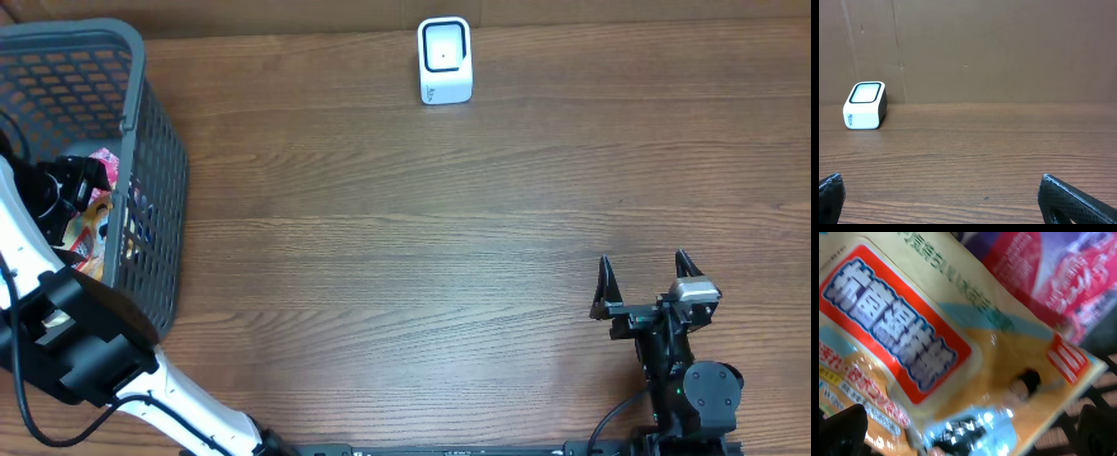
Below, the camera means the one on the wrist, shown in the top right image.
1. Would the hand remain short of the scanner at (865, 106) following a 20 cm forward move along its axis? (Y/N)
Y
2. Lateral shift needed to align the end effector with the scanner at (865, 106) in cm? Answer in a sentence.
The lateral offset of the scanner at (865, 106) from the gripper fingertips is 18.6 cm left.
